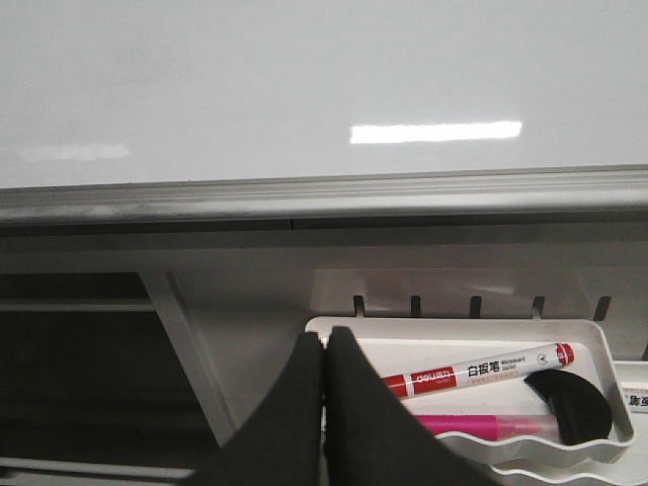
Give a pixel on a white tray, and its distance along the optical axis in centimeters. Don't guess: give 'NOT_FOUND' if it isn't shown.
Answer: (456, 329), 35.2 centimetres
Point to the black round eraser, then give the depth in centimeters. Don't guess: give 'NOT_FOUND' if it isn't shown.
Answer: (572, 405), 30.4 centimetres
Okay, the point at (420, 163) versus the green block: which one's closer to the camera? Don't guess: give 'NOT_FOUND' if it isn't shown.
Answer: NOT_FOUND
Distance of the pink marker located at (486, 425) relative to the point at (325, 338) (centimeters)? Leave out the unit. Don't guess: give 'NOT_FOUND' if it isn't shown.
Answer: 11.5
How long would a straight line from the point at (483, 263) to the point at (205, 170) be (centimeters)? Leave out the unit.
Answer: 16.7
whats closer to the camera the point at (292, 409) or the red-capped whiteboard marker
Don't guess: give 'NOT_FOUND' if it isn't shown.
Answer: point at (292, 409)
